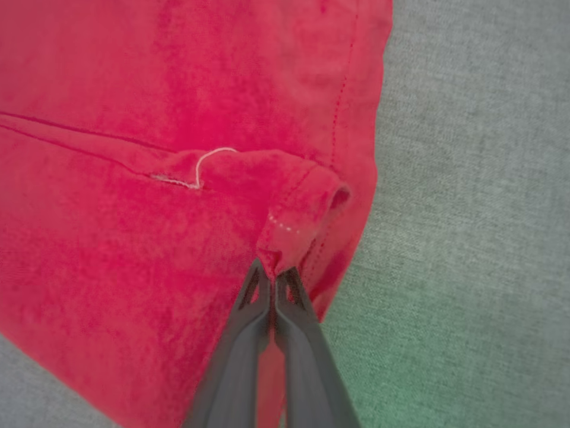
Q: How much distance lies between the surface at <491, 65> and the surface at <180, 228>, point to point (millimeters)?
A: Approx. 146 millimeters.
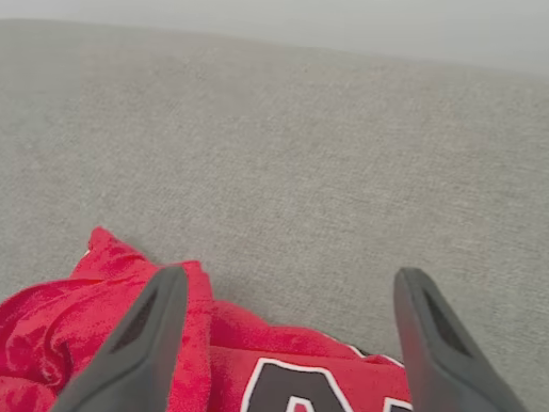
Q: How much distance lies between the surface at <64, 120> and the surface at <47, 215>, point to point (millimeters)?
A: Approx. 99 millimeters.
